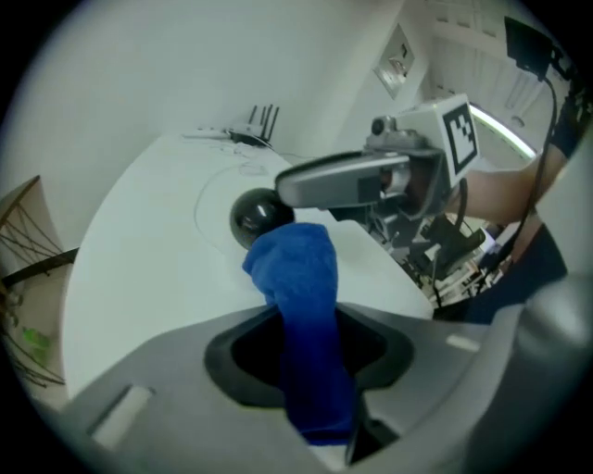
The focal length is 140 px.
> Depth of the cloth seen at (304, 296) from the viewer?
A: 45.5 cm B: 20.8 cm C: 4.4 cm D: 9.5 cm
D
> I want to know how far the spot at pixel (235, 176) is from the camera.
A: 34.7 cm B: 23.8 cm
A
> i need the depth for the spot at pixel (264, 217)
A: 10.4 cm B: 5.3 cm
A
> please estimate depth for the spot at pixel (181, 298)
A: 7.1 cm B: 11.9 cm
B
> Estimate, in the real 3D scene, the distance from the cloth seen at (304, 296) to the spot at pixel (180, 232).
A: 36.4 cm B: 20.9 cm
B
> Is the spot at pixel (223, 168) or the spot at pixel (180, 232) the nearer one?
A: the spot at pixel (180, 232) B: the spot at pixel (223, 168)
A
